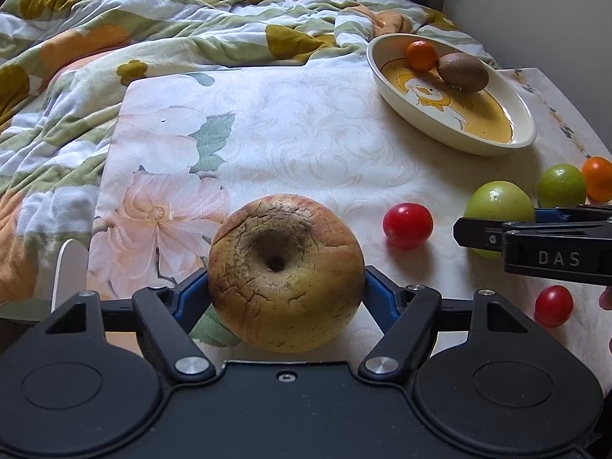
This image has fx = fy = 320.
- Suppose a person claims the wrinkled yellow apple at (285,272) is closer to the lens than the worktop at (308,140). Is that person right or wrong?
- right
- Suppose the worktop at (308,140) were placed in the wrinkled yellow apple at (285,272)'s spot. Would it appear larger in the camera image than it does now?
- yes
